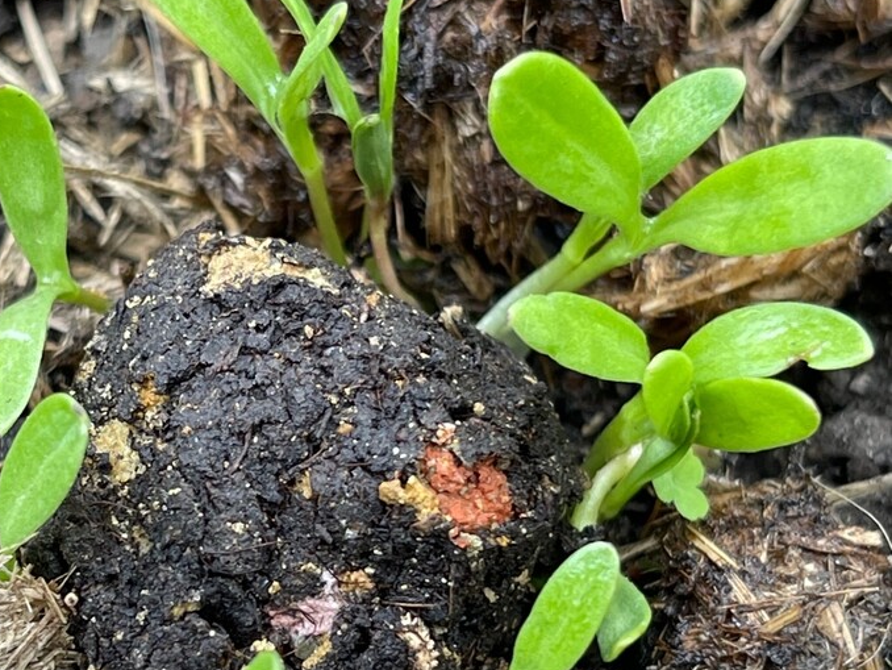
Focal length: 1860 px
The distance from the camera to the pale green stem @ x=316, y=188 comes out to 17 centimeters.
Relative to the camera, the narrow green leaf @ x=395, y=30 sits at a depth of 16 centimeters.
